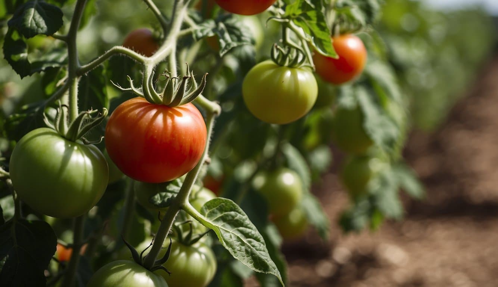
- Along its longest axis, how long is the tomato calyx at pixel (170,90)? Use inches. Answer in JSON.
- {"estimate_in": 2.5}
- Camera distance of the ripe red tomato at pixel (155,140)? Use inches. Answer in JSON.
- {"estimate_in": 20.0}
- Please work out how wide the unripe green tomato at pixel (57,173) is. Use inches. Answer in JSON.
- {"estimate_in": 2.7}
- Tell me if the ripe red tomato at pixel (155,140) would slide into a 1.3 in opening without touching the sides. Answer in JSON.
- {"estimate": false}
